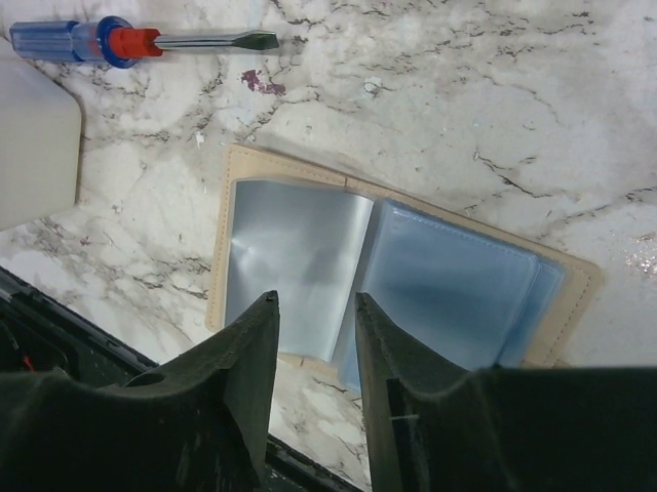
How far from the camera would you say the card holder near (441, 278) is (cm)? A rough figure will do. Answer: roughly 16 cm
Give me the range from the camera to pixel (602, 355). Use cm. A rough figure will do. Answer: roughly 15 cm
Measure the card holder near (441, 278) to pixel (602, 355), straight line. Use cm. A rough figure will do. Answer: roughly 6 cm
depth from camera for pixel (308, 403)
Use cm. A rough figure will do. Answer: roughly 23 cm
